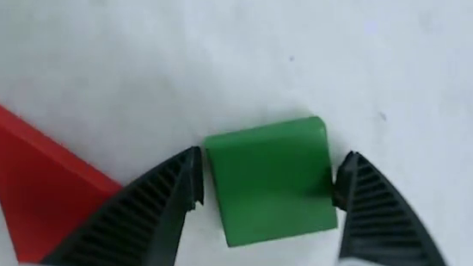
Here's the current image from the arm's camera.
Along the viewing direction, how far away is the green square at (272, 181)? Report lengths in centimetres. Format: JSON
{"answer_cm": 11.6}
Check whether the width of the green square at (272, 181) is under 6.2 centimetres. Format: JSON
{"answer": true}
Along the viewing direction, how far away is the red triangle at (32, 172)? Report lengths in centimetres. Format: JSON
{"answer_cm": 11.5}
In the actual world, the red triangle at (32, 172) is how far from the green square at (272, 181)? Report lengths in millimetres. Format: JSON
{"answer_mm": 71}
